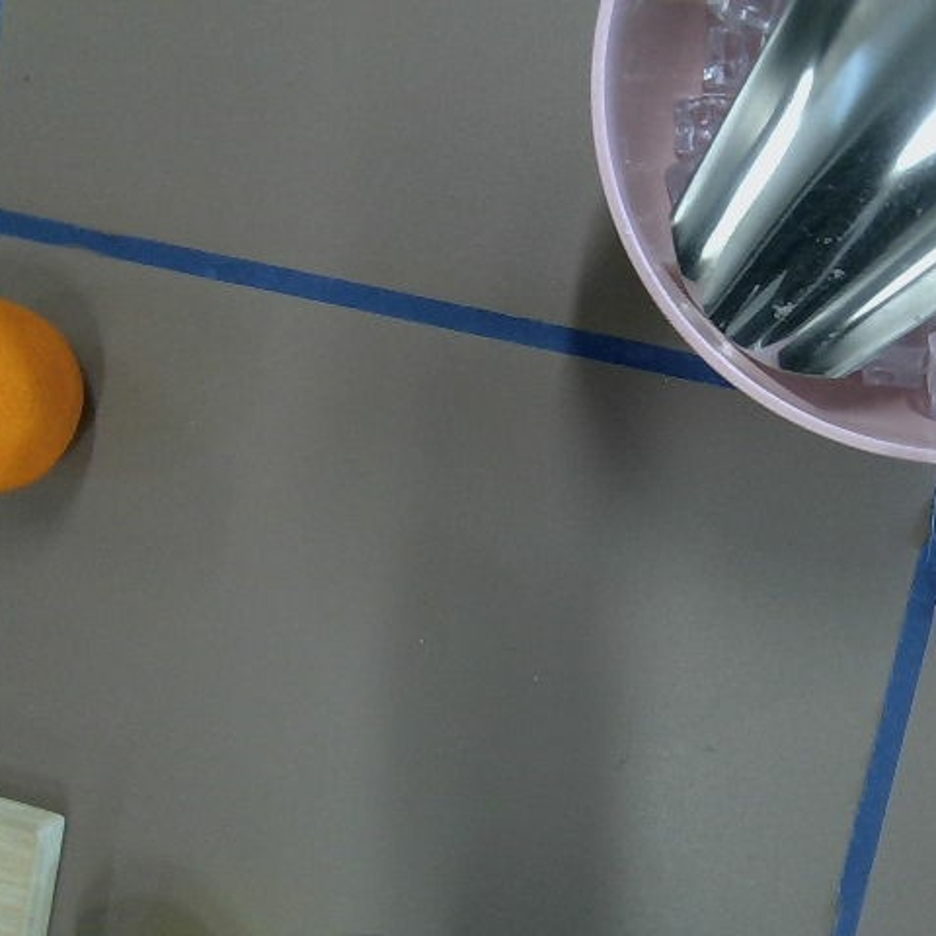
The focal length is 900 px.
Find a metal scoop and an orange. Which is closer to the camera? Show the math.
Metal scoop: pixel (905, 141), depth: about 25.2 cm
Orange: pixel (18, 371), depth: about 32.0 cm
Compare the depths: 25.2 < 32.0
Answer: metal scoop
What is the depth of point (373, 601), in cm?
35.2
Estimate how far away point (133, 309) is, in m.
0.36
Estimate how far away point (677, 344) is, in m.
0.34
